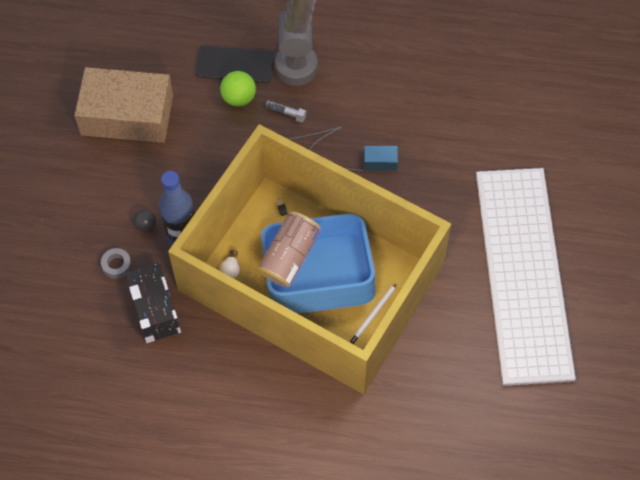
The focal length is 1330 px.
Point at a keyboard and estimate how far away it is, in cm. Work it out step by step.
Location: (524, 278)
Edges: (490, 281), (558, 272)
Size in pixels = √((558 − 490)² + (281 − 272)²) = 69 px
Actual size ≈ 12.7 cm
Distance from the camera = focal length × actual size ÷ size in pixels = 1330 × 12.7 ÷ 69 = 244.8 cm
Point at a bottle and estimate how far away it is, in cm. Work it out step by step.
Location: (174, 207)
Edges: (160, 211), (192, 203)
Size in pixels = √((192 − 160)² + (211 − 203)²) = 33 px
Actual size ≈ 5.9 cm
Distance from the camera = focal length × actual size ÷ size in pixels = 1330 × 5.9 ÷ 33 = 237.8 cm
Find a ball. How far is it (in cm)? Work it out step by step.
Location: (237, 88)
Edges: (220, 88), (255, 88)
Size in pixels = 255 − 220 = 35 px
Actual size ≈ 6.9 cm
Distance from the camera = focal length × actual size ÷ size in pixels = 1330 × 6.9 ÷ 35 = 262.2 cm
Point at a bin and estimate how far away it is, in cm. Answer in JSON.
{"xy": [328, 267], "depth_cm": 246.4}
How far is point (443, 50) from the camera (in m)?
2.71
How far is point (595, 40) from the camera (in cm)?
272.1
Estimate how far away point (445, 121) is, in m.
2.64
